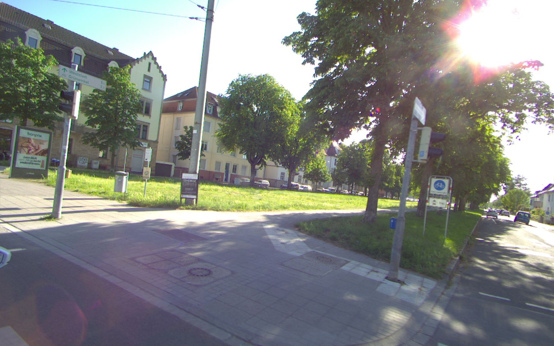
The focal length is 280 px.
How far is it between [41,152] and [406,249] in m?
16.4

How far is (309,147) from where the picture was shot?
43546mm

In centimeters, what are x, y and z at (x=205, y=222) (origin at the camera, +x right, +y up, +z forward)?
(-210, -117, 826)

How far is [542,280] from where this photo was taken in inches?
274

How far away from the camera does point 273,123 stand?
3746cm

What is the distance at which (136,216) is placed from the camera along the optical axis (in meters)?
7.82

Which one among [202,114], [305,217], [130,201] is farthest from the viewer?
[305,217]

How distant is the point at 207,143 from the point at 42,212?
4599 centimetres

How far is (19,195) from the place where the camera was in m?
9.10

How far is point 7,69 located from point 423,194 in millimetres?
31535

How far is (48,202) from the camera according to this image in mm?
8424

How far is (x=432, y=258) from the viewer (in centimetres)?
687

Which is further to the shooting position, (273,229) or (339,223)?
(339,223)

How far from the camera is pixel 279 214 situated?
12.2 meters

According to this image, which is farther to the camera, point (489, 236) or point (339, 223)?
point (489, 236)

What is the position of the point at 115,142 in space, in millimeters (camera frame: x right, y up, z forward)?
(-14504, 3291, 25380)

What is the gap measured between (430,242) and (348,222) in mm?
2886

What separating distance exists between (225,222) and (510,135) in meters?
21.9

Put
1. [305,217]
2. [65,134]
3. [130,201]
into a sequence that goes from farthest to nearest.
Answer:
[65,134]
[305,217]
[130,201]

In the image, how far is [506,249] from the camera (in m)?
12.0

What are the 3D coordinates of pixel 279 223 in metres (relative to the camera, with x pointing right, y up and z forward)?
(0.05, -1.40, 9.78)

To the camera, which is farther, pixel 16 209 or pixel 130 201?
pixel 130 201

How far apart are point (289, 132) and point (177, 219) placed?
102 feet
